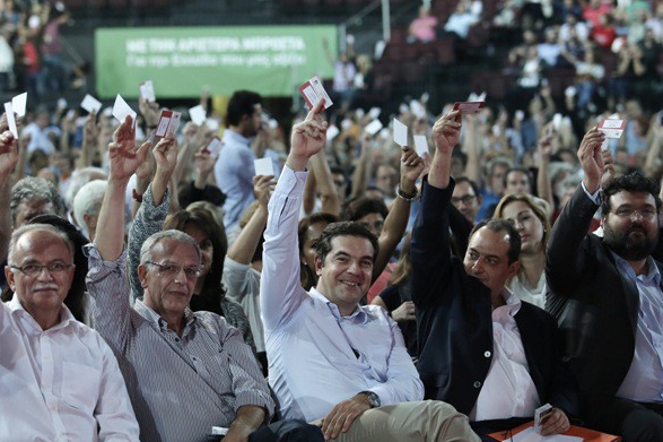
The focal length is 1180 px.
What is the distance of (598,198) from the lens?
4.44 metres

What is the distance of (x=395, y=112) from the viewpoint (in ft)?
47.2

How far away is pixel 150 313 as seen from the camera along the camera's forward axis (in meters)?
3.80

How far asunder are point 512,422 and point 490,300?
0.43 m

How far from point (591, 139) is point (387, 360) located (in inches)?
43.0

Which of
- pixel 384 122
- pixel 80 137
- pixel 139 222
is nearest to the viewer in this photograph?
pixel 139 222

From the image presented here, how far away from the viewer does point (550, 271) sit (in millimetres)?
4401

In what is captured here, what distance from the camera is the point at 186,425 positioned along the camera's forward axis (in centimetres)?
369

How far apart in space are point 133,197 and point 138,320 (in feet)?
4.00

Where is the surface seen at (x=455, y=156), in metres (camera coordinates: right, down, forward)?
(0.91, -0.47, 8.67)

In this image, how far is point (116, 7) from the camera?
16.9 metres

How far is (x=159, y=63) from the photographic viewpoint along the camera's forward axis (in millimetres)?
15443

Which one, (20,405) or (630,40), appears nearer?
(20,405)

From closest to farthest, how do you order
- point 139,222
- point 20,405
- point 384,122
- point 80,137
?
1. point 20,405
2. point 139,222
3. point 80,137
4. point 384,122

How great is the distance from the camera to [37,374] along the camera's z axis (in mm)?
3431

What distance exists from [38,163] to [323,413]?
5295 millimetres

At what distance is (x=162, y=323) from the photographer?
12.4 ft

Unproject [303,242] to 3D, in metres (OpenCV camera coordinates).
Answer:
(-0.12, 0.09, 4.84)

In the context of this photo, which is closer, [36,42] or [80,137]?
[80,137]

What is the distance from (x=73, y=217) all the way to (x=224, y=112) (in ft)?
34.2

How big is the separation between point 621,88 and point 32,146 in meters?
6.67

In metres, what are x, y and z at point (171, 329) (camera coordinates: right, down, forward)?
(-0.52, 0.35, 3.83)
